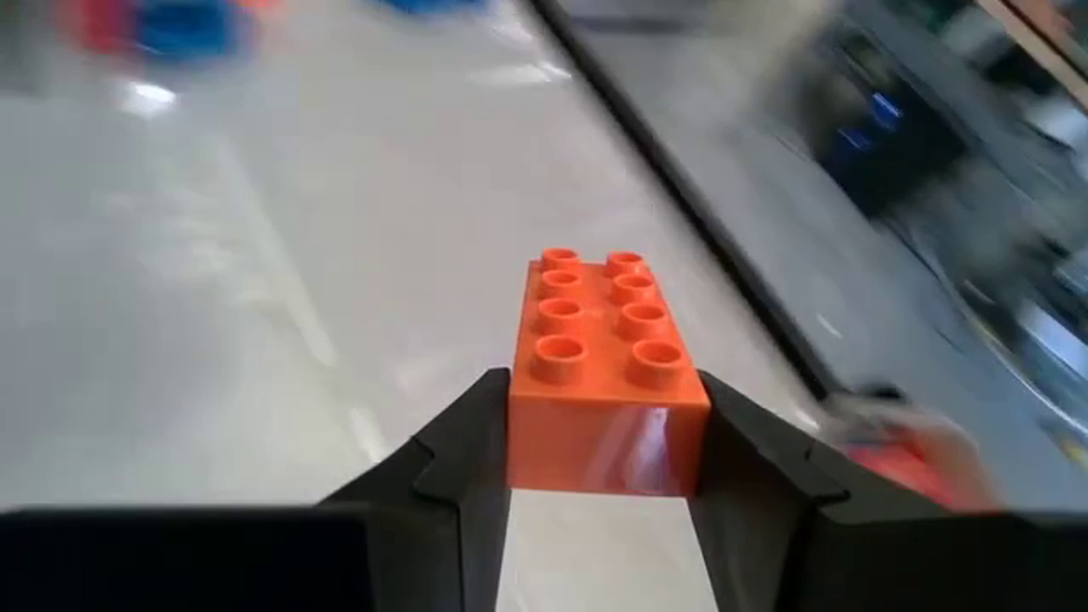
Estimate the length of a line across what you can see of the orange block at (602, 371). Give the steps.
Actual size ~ 3.3 cm
Endpoints: (514, 366), (697, 377)
Apparent size = sqrt((697 - 514)**2 + (377 - 366)**2) = 183 px
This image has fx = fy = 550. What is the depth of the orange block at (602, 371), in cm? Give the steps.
Distance = focal length * actual size / apparent size = 550 * 3.3 / 183 = 9.9 cm
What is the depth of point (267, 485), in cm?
26.1
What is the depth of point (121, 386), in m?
0.26
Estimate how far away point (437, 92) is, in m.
0.45
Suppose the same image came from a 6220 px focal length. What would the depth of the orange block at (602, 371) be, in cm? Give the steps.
Distance = focal length * actual size / apparent size = 6220 * 3.3 / 183 = 112.2 cm
